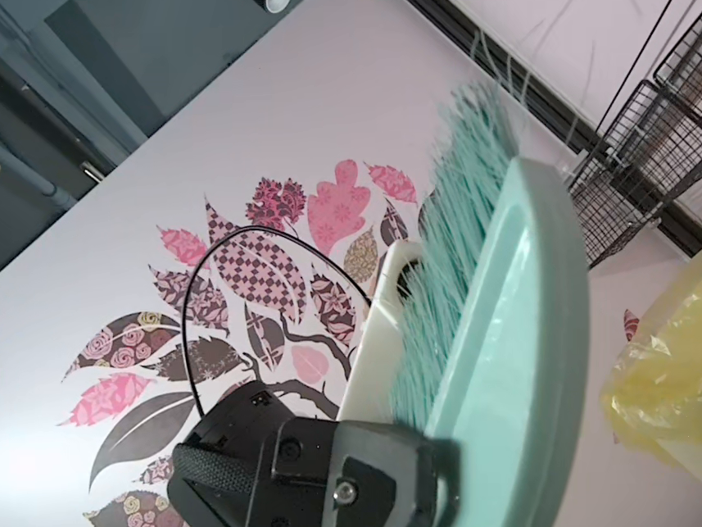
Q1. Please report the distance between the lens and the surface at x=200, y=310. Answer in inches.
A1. 31.8 inches

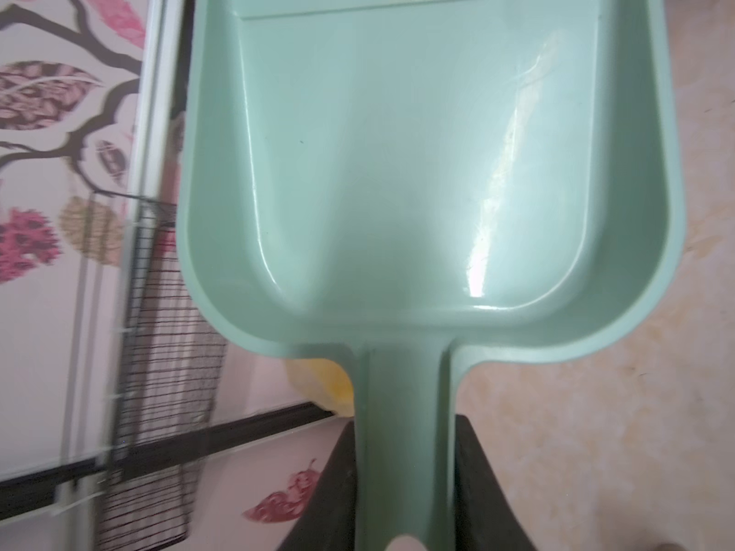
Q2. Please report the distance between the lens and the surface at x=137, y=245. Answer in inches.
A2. 18.0 inches

